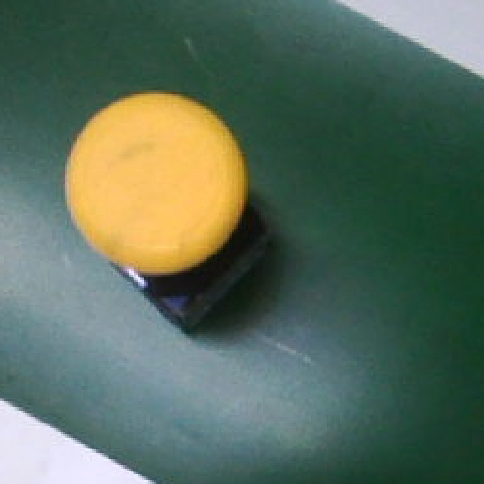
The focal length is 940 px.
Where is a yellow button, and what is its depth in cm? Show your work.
Location: (156, 177)
Endpoints: (92, 118), (220, 246)
Size in the image = sqrt((220 - 92)**2 + (246 - 118)**2) = 181 px
Actual size ~ 3.7 cm
Depth = focal length * actual size / size in the image = 940 * 3.7 / 181 = 19.2 cm
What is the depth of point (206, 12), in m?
0.28
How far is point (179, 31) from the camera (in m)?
0.28
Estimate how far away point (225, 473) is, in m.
0.26
